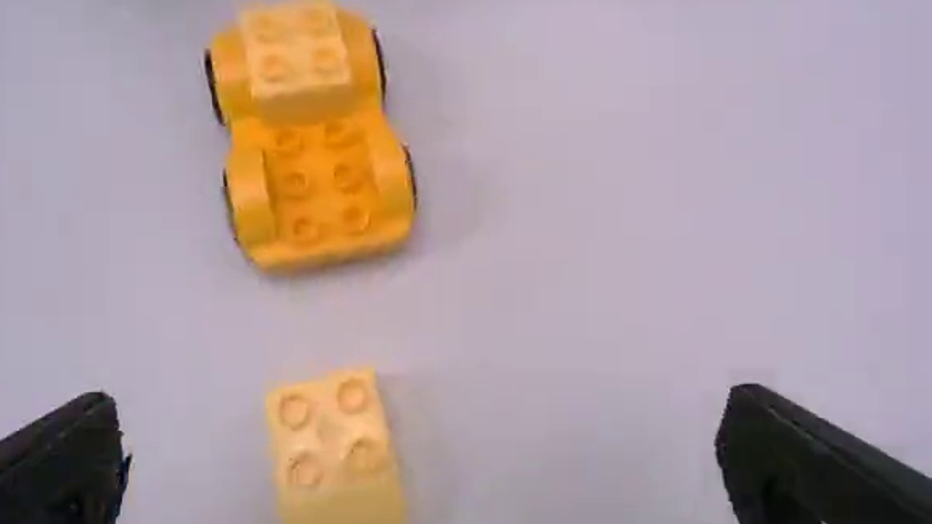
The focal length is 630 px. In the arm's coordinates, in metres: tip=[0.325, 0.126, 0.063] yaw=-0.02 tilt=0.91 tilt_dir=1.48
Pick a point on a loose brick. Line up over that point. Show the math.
Loose brick: at (333, 465)
Going straight down, the gripper lands at: (399, 460)
Error right in the picture: about -0.018 m
Error up in the picture: about -0.001 m
Picture right, in the arm's axes = (cos(yaw), sin(yaw)) = (cos(-0.02), sin(-0.02)) = (1.000, -0.020)
Picture up, in the arm's axes = (-sin(yaw), cos(yaw)) = (0.020, 1.000)
Move = error right * picture right + error up * picture up = -0.018 * (1.000, -0.020) + (-0.001) * (0.020, 1.000) = (-0.018, -0.001) m
Goal = tip + move = (0.325, 0.126) + (-0.018, -0.001) = (0.307, 0.125) m
Length of the move = sqrt((-0.018)^2 + (-0.001)^2) = 0.018 m
Lined up already (within 0.02 m)? 0.018 < 0.02, so yes
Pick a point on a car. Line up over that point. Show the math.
Car: at (320, 188)
Going straight down, the gripper lands at: (399, 460)
Error right in the picture: about -0.026 m
Error up in the picture: about 0.079 m
Picture right, in the arm's axes = (cos(yaw), sin(yaw)) = (cos(-0.02), sin(-0.02)) = (1.000, -0.020)
Picture up, in the arm's axes = (-sin(yaw), cos(yaw)) = (0.020, 1.000)
Move = error right * picture right + error up * picture up = -0.026 * (1.000, -0.020) + 0.079 * (0.020, 1.000) = (-0.024, 0.080) m
Goal = tip + move = (0.325, 0.126) + (-0.024, 0.080) = (0.301, 0.206) m
Length of the move = sqrt((-0.024)^2 + 0.080^2) = 0.084 m
Lined up already (within 0.02 m)? 0.084 >= 0.02, so no
